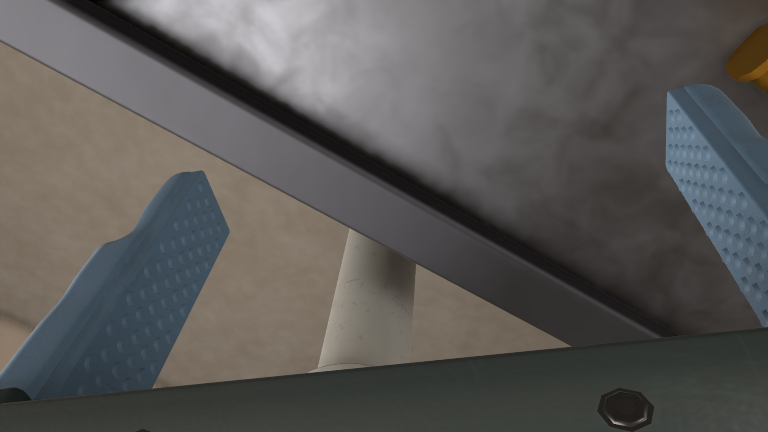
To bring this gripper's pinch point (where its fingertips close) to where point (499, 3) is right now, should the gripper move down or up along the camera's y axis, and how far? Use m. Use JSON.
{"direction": "up", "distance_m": 0.185}

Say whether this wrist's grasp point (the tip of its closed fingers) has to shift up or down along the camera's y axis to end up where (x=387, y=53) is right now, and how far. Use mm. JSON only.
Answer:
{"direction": "up", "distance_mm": 148}

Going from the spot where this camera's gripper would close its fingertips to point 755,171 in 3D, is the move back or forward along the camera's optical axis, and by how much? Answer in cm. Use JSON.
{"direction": "back", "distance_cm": 4.8}

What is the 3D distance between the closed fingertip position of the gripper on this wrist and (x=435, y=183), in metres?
0.533

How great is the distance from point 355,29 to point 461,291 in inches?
49.74

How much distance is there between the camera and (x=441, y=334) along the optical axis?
6.127ft

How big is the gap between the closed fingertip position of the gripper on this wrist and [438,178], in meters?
0.530

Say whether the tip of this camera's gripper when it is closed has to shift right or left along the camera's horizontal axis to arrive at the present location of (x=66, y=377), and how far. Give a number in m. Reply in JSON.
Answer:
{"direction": "left", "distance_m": 0.062}

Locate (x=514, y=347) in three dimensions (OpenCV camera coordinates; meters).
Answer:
(0.396, 0.399, 1.872)

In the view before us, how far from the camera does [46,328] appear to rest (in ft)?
0.366

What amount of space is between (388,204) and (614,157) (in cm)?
24.2

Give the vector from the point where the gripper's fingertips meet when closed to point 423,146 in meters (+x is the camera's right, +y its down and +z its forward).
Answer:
(0.032, -0.062, 0.506)

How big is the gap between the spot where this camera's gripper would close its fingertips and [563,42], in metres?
0.487

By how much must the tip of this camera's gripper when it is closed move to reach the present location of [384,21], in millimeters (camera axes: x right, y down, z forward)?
(-10, -174, 437)

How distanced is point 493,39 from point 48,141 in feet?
4.635

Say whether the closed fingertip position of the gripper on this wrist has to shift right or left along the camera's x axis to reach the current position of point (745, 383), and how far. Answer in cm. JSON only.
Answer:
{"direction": "right", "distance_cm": 2.2}

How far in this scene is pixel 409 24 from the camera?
1.931 feet

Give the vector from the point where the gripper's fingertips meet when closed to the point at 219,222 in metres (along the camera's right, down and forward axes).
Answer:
(-0.053, 0.014, 0.009)

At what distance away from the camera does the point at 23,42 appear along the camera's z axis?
23.39 inches

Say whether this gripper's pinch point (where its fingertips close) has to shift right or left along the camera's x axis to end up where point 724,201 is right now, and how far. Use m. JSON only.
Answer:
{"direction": "right", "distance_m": 0.050}
